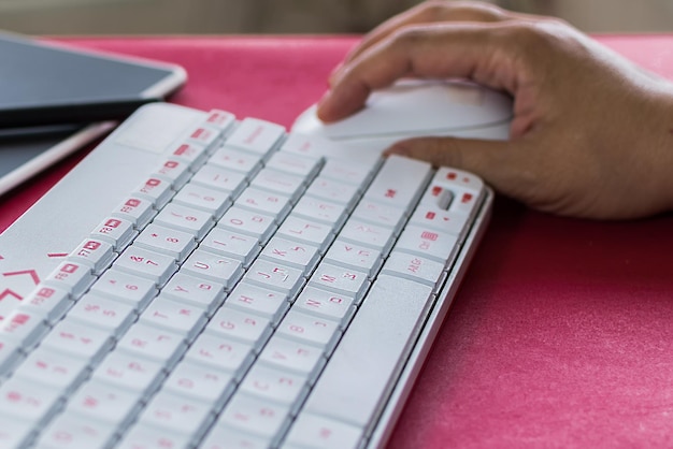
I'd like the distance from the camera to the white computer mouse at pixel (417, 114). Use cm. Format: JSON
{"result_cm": 60.1}
